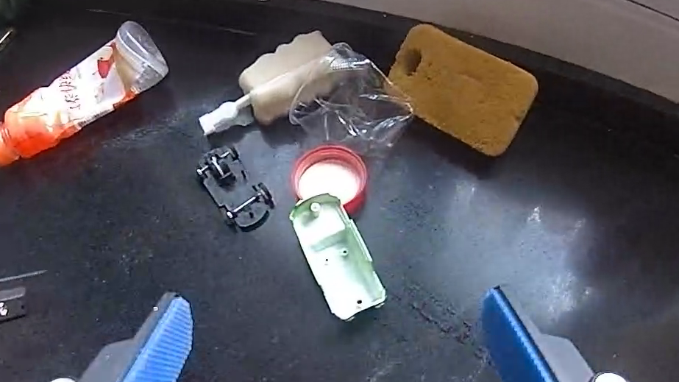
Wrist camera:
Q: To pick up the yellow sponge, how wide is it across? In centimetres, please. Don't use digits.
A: seven centimetres
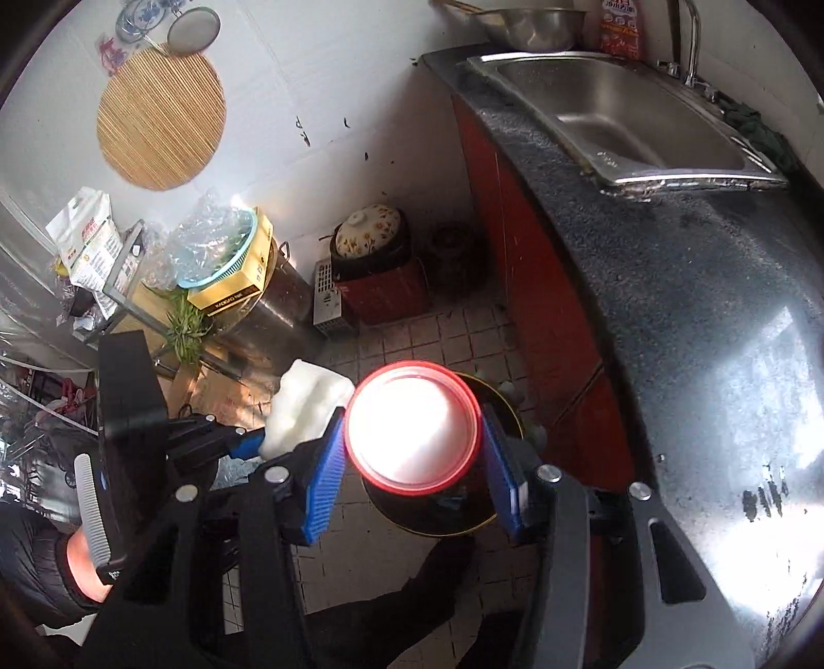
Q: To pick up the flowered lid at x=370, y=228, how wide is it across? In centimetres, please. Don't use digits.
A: twenty-two centimetres
